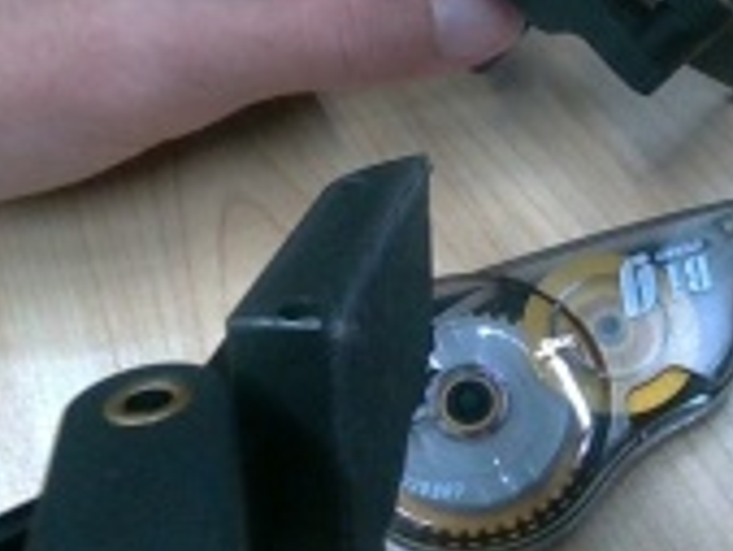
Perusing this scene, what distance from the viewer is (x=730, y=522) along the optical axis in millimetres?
153

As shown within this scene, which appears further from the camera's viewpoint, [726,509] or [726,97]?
[726,97]

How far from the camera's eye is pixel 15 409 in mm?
188

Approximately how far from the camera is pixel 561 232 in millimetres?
187

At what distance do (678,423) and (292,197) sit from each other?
3.61 inches

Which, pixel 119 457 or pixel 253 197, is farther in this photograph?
pixel 253 197

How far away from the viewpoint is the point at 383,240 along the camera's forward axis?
0.286ft

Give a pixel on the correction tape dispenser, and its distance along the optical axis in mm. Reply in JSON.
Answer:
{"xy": [583, 375], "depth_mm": 158}

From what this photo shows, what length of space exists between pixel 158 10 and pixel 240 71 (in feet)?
0.05

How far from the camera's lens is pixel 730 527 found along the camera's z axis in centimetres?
15.3

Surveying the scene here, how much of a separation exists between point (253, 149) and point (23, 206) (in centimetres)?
4.7

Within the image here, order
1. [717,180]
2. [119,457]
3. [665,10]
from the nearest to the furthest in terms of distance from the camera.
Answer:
[119,457] < [665,10] < [717,180]

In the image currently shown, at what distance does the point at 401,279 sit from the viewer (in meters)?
0.09

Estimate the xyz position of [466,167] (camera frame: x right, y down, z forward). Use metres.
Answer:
(0.021, -0.023, 0.199)

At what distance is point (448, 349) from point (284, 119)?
3.01 inches

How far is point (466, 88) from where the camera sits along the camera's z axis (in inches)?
8.27

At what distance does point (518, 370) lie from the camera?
15.9 centimetres

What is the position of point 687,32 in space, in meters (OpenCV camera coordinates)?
(0.049, -0.038, 0.138)
